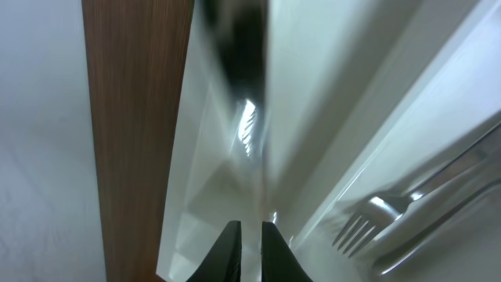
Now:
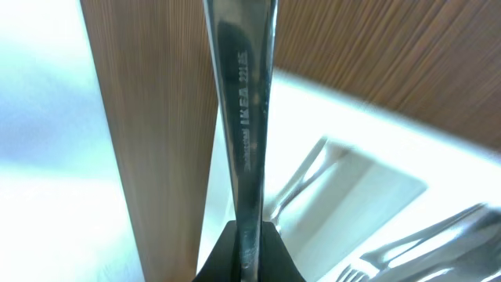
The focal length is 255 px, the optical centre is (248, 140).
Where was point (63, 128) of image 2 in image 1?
out of view
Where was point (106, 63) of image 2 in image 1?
out of view
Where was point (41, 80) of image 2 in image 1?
out of view
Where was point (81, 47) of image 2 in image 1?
out of view
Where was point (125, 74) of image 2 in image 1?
out of view
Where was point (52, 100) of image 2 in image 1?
out of view
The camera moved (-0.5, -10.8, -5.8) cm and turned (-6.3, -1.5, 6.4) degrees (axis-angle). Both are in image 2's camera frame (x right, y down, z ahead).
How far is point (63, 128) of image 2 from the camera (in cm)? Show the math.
In image 1: out of view, so can't triangulate
Depth ≈ 24.3 cm
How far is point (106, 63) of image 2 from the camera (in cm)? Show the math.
In image 1: out of view, so can't triangulate
Depth ≈ 23.7 cm
